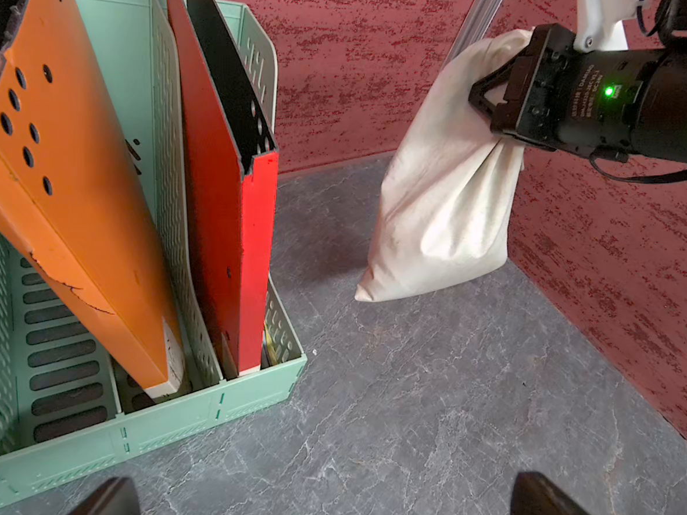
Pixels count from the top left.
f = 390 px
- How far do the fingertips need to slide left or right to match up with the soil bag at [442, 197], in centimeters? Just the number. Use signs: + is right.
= 10.2
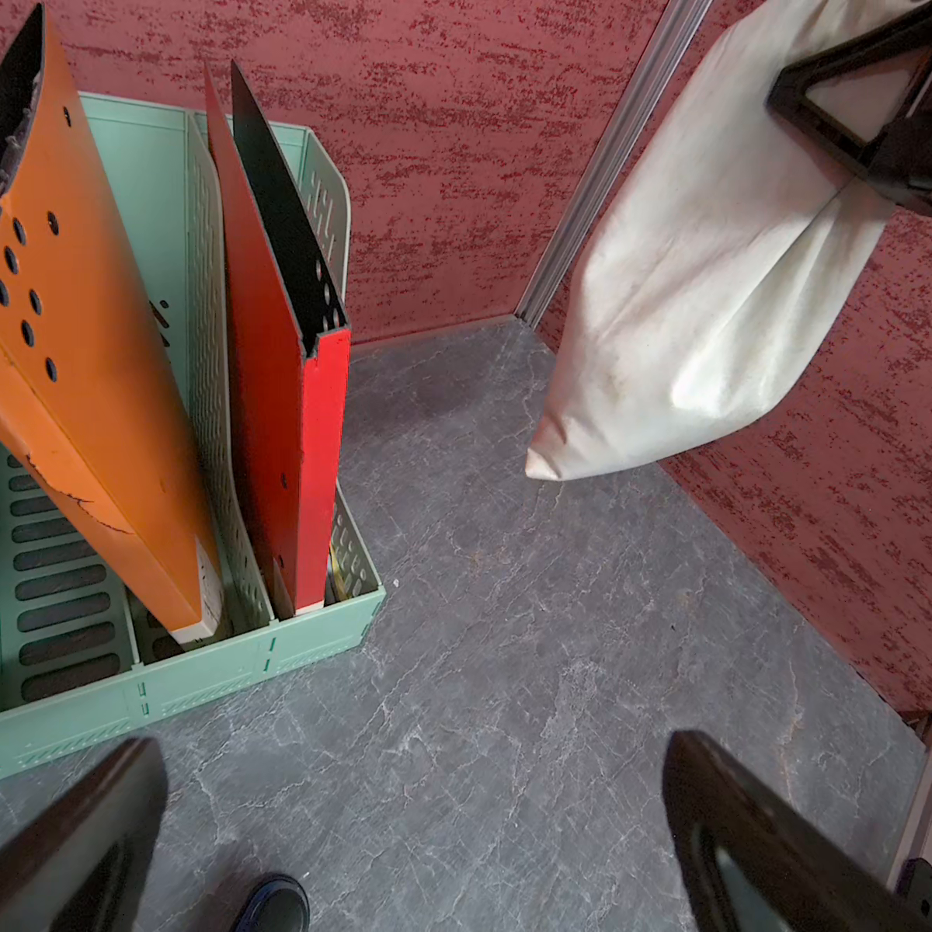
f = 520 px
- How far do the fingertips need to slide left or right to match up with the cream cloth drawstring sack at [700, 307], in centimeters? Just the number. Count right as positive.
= 13.6
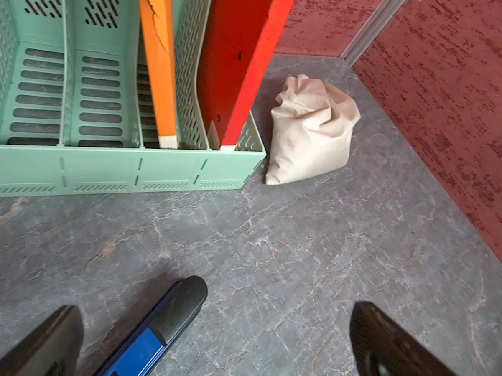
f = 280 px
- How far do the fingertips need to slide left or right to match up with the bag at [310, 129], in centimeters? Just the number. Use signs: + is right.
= 14.2
